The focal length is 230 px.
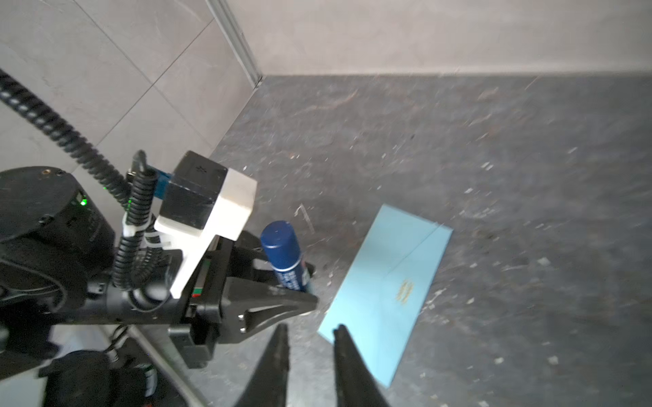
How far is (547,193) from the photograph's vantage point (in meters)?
0.325

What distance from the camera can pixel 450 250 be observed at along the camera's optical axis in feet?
1.091

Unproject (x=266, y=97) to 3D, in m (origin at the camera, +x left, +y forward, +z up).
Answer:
(0.137, 0.695, 0.302)

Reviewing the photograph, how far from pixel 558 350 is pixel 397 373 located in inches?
6.91

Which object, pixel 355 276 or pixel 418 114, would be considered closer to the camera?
pixel 355 276

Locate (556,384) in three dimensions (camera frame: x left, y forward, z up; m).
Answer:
(-0.259, 0.241, -0.178)

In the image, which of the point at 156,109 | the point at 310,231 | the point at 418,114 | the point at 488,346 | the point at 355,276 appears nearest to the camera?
the point at 488,346

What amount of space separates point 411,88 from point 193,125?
1.959ft

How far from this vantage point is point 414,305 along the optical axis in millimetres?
314

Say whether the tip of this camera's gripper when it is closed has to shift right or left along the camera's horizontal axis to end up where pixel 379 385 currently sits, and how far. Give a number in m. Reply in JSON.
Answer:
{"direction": "right", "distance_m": 0.086}

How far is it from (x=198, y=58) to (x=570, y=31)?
80.3cm

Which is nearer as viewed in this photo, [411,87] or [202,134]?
[411,87]

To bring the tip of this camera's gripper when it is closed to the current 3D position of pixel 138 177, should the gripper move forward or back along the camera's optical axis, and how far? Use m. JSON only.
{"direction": "forward", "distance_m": 0.021}

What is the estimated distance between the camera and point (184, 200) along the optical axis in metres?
0.122

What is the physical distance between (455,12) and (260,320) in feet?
1.913

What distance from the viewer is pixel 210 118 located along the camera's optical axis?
2.343 feet

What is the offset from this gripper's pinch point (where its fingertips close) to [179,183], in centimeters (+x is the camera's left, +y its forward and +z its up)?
(6.7, 2.4, 6.0)

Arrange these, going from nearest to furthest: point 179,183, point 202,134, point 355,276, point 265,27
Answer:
point 179,183, point 355,276, point 265,27, point 202,134

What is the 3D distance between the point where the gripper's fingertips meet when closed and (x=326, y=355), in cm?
27.3

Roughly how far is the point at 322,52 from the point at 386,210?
1.538ft

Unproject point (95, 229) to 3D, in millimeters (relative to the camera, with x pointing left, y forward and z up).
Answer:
(144, 152, -16)

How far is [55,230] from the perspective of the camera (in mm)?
126

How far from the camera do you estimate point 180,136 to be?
2.147 ft

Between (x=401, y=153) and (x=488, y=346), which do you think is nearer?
(x=488, y=346)

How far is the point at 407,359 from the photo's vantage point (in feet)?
0.953

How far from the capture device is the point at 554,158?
344 mm

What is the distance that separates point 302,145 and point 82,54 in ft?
1.543
